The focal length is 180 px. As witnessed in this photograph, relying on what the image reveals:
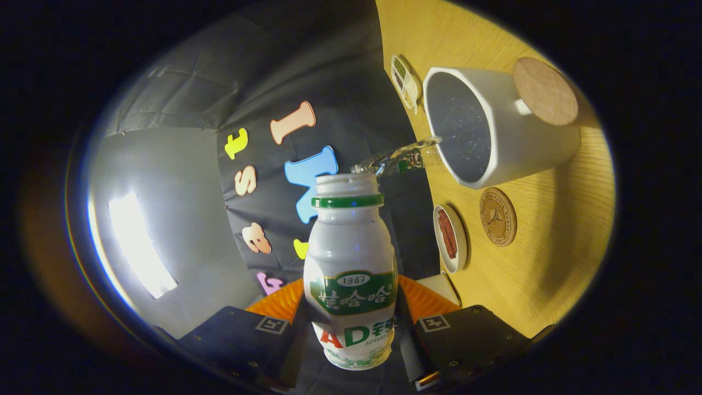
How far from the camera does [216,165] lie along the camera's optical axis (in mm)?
1150

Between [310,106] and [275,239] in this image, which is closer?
[310,106]

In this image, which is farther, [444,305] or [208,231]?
[208,231]

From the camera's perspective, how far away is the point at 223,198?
3.638ft

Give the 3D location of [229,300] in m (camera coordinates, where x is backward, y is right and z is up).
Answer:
(-1.067, -1.128, -0.976)

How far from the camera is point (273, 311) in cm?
7.6

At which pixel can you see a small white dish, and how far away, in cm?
(451, 239), 35.4 cm

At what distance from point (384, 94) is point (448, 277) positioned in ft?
2.885

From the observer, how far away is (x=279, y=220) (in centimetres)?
95.9

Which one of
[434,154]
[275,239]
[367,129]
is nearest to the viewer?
[434,154]

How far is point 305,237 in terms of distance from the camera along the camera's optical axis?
3.021 feet

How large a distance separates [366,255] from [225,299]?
1.755m

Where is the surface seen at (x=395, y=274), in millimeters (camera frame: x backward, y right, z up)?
(-98, 23, -48)

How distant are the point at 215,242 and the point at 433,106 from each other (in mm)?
1686

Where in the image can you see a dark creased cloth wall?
(307,66)

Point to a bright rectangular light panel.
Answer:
[140, 246]

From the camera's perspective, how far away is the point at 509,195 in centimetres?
13.7

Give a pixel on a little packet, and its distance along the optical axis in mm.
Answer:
(405, 83), 350 mm

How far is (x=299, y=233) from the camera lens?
36.59 inches

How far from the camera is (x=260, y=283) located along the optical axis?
1.109 metres

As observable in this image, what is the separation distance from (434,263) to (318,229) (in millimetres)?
801

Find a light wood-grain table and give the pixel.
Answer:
(548, 230)
